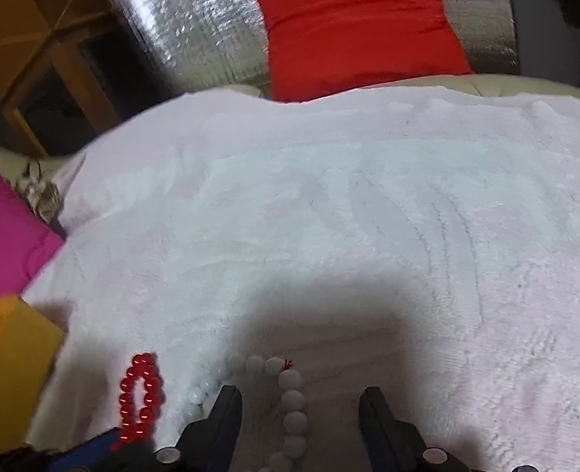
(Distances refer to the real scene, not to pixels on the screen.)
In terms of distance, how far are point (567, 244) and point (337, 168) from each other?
0.600 ft

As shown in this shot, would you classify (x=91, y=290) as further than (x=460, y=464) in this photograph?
Yes

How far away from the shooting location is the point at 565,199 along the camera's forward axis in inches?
6.25

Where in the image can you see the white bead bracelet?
(292,412)

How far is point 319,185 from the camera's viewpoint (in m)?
0.256

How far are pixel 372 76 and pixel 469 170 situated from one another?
429 millimetres

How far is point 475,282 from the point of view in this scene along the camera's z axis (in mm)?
141

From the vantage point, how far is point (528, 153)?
0.204 m

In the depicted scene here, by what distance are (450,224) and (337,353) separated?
10.2cm

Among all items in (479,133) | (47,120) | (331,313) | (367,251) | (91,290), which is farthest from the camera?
(47,120)

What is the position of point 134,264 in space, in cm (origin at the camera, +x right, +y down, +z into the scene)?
(-14.7, 2.1, 28.5)

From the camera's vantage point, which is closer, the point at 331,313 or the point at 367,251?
the point at 331,313

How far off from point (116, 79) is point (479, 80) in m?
0.914

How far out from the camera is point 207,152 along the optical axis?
41.5 cm

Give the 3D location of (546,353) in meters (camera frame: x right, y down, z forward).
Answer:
(0.111, 0.043, 0.102)

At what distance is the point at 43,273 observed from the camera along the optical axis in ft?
1.357

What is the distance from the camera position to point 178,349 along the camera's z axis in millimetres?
177

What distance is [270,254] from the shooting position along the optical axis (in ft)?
0.693
